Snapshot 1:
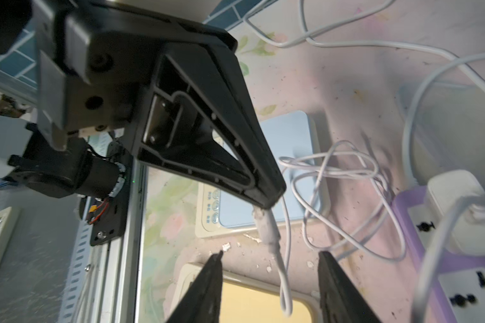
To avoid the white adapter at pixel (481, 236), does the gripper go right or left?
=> left
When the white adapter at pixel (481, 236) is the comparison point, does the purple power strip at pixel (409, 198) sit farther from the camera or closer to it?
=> farther
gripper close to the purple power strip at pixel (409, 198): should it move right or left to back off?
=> left
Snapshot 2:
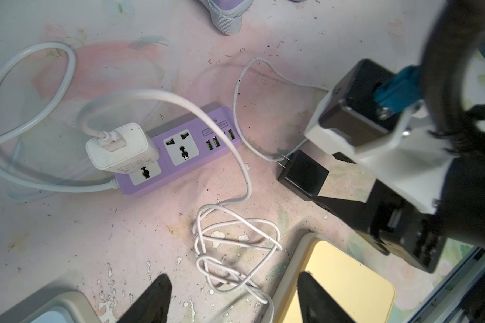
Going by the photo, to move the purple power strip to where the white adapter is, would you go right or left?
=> left
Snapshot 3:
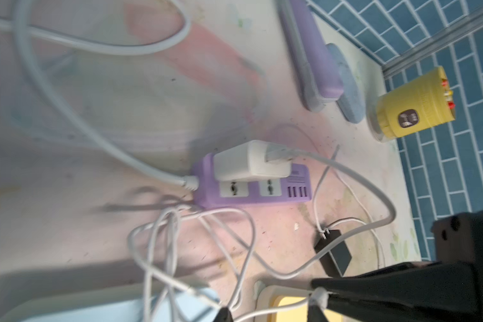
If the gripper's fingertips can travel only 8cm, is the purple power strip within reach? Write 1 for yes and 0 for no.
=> 0
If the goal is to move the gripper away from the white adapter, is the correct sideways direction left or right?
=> right
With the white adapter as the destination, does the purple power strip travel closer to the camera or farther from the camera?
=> closer
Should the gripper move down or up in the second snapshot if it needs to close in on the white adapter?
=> up
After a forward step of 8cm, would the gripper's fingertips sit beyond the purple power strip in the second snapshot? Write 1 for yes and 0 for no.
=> 0
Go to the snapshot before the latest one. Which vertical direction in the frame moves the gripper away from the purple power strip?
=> down
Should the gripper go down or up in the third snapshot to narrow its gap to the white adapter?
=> up
